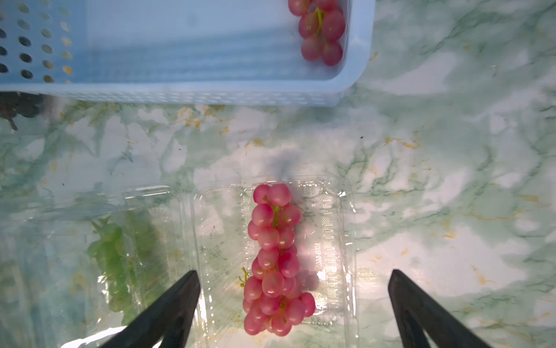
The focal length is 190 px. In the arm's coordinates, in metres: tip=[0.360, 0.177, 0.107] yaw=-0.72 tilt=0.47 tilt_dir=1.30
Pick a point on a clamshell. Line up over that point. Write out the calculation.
Clamshell: at (334, 241)
Where the gripper would land: (311, 220)
Offset right in the picture ≈ 0.022 m
Offset up in the picture ≈ -0.018 m
Picture right, in the arm's axes = (cos(yaw), sin(yaw)) = (cos(-0.72), sin(-0.72)) = (0.752, -0.659)
Picture up, in the arm's axes = (-sin(yaw), cos(yaw)) = (0.659, 0.752)
Move = offset right × picture right + offset up × picture up = 0.022 × (0.752, -0.659) + (-0.018) × (0.659, 0.752) = (0.005, -0.028) m
Target = tip + move = (0.360, 0.177) + (0.005, -0.028) = (0.365, 0.149) m
Length of the move = √(0.005² + (-0.028)²) = 0.028 m
Lined up before the move (within 0.02 m)? 0.028 ≥ 0.02, so no
